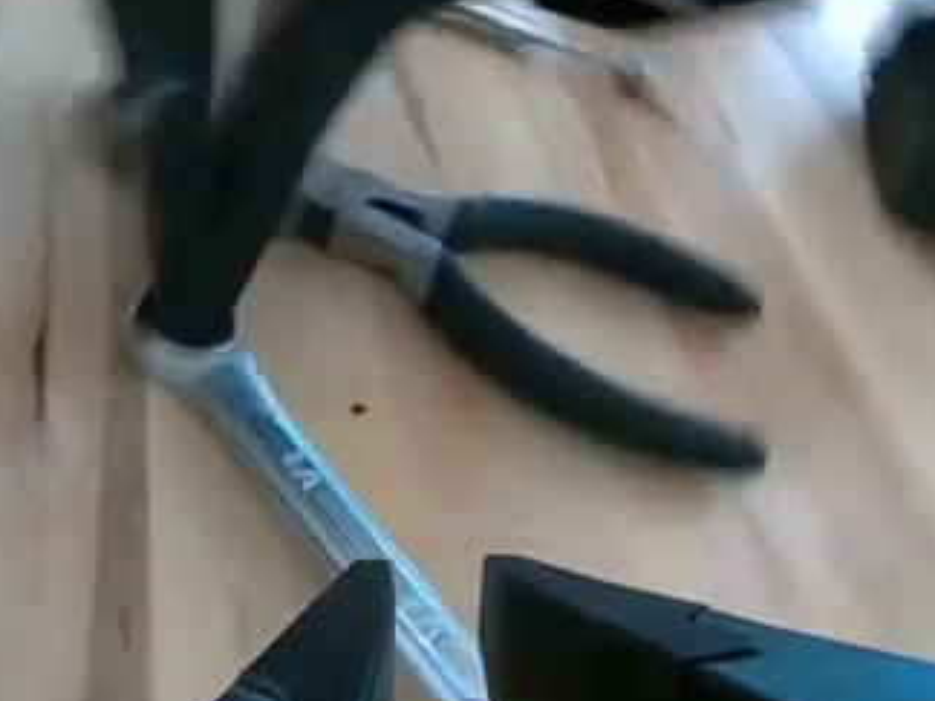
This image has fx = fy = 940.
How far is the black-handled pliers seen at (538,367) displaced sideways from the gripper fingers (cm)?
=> Around 2.5 cm right.
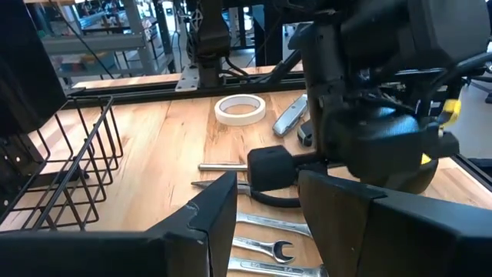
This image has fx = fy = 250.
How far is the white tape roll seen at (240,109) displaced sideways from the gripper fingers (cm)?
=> Around 2.7 cm left.
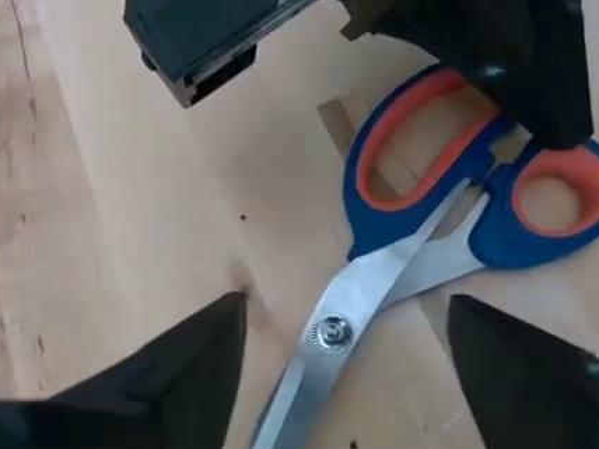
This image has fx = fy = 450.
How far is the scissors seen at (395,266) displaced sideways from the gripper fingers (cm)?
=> Around 2.0 cm right.
